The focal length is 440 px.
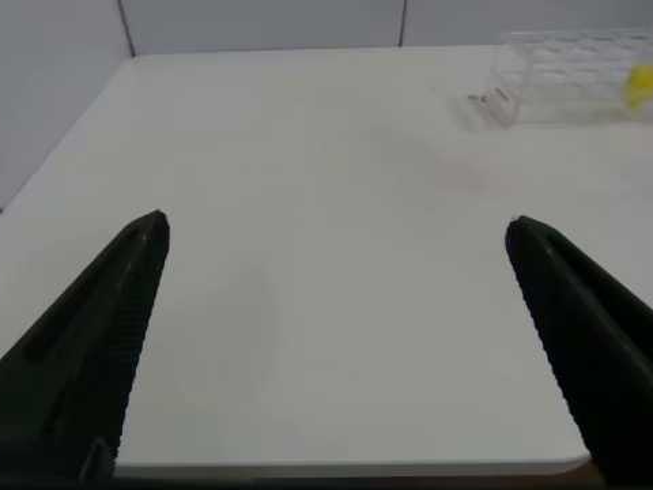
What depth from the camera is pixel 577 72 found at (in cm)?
47.2

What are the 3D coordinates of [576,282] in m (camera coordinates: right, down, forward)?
(0.050, 0.007, 0.091)

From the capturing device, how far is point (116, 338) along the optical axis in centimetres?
8.0

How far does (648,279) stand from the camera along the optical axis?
0.31 m

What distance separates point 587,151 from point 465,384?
0.29 m

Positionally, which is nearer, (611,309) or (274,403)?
(611,309)

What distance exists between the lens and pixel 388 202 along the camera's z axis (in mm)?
366

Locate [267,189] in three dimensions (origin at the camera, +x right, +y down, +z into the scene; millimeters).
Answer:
(-52, -48, 378)

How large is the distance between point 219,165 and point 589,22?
59.5 centimetres

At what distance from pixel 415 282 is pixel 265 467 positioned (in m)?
0.15

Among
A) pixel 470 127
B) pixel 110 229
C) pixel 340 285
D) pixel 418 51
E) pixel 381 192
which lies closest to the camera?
pixel 340 285

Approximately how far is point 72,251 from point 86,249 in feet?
0.04

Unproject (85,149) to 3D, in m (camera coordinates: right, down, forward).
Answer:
(-0.244, -0.097, 0.426)

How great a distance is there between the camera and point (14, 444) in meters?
0.06

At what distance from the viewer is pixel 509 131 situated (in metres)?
0.45

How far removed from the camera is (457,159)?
41.3 centimetres

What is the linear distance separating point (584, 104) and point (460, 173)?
193 mm

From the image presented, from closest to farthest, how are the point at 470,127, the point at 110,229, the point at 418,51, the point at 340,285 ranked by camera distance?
the point at 340,285 → the point at 110,229 → the point at 470,127 → the point at 418,51

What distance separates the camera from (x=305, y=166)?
1.321 feet

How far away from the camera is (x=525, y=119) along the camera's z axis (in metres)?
0.47

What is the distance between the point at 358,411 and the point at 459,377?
0.06 m

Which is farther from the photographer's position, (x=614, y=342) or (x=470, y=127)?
(x=470, y=127)

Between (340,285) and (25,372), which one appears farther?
(340,285)
